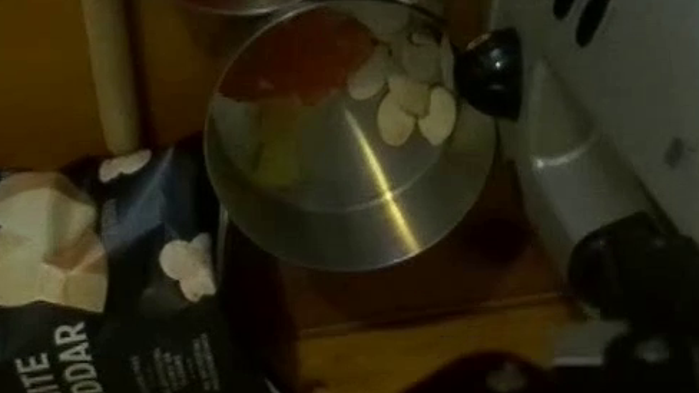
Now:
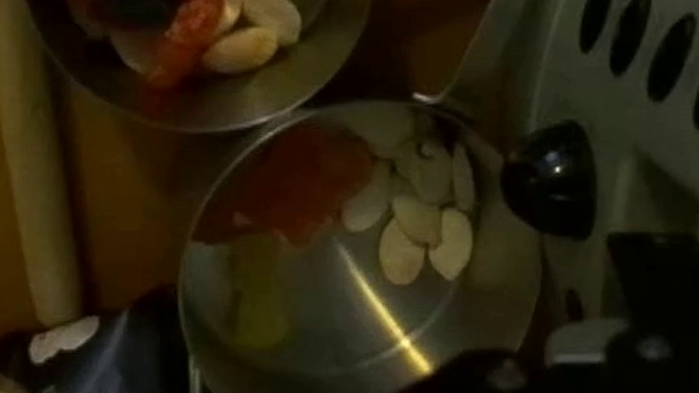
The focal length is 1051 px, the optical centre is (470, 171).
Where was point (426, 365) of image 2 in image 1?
[408, 211]
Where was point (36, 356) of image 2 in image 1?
[103, 176]
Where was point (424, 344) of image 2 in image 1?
[409, 198]
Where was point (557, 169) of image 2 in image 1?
[498, 64]
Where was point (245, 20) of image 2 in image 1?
out of view
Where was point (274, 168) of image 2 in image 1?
[289, 45]
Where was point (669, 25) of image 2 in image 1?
out of view
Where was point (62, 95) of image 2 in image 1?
out of view
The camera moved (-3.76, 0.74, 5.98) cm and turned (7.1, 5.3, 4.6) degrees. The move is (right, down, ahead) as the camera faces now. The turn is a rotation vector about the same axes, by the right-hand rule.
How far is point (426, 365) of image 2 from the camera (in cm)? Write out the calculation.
Same point in image 1: (408, 211)
Lens distortion: small
Corrected for the turn = (408, 211) rotated by (-7.1, -5.3, -4.6) degrees = (317, 353)
Parallax in x = 317 - 426 = -109 px
Pixels from centre = 317 - 470 = -153 px
Depth = (focal length * move right - pixels from centre * move ahead) / parallax = (1051 * (-3.76) - (-153) * 5.98) / (-109) = (-3951.76 - (-914.94)) / (-109) = -3036.82 / (-109) = 27.9 cm
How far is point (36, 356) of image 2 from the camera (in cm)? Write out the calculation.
Same point in image 1: (103, 176)
Lens distortion: small
Corrected for the turn = (103, 176) rotated by (-7.1, -5.3, -4.6) degrees = (-7, 345)
Parallax in x = -7 - 36 = -43 px
Pixels from centre = -7 - 470 = -477 px
Depth = (focal length * move right - pixels from centre * move ahead) / parallax = (1051 * (-3.76) - (-477) * 5.98) / (-43) = (-3951.76 - (-2852.46)) / (-43) = -1099.3 / (-43) = 25.6 cm
